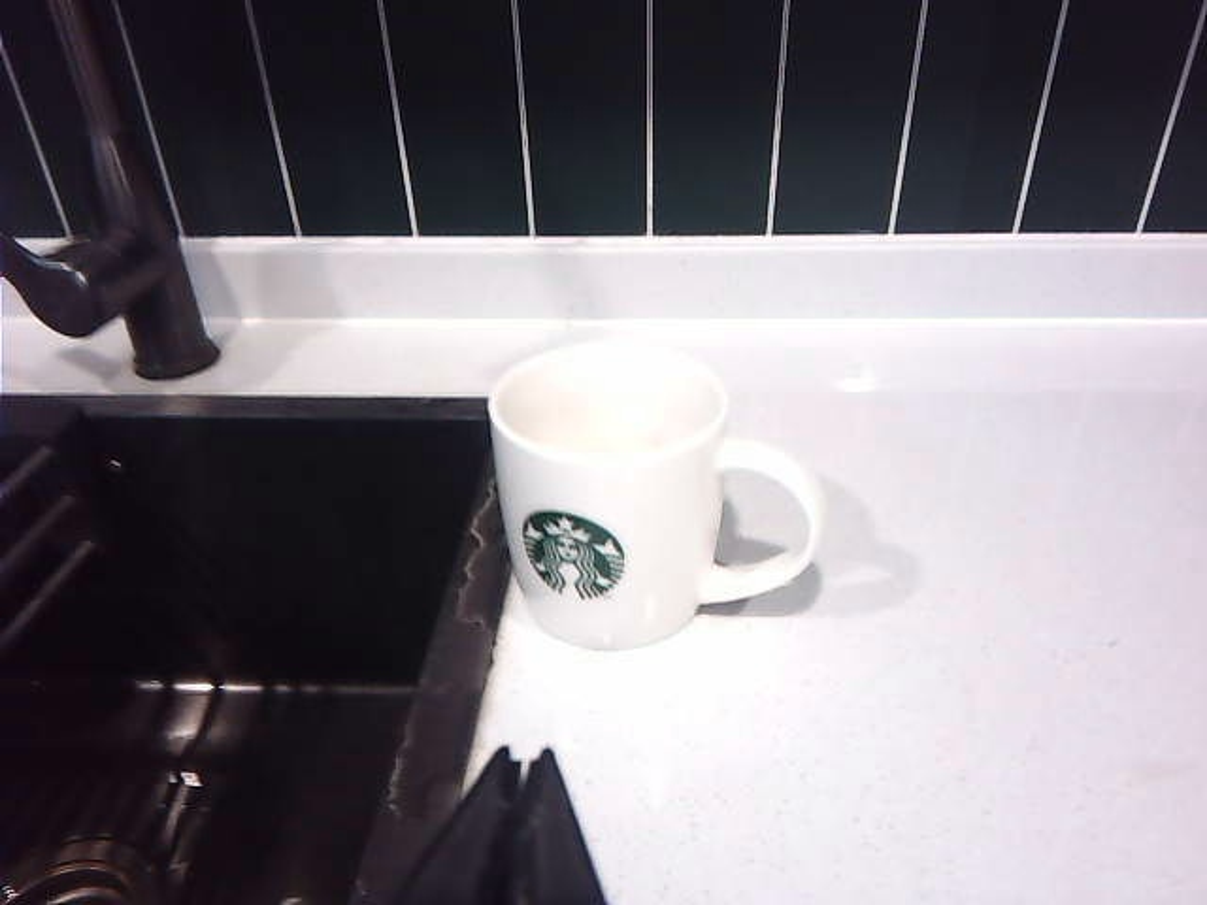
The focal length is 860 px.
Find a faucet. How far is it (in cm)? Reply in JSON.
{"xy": [123, 272], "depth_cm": 46.6}
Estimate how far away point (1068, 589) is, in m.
0.351
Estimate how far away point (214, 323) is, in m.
0.586
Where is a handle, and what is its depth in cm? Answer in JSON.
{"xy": [727, 583], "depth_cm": 32.9}
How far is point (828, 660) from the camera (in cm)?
32.1
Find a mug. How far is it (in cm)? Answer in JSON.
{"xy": [630, 466], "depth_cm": 27.7}
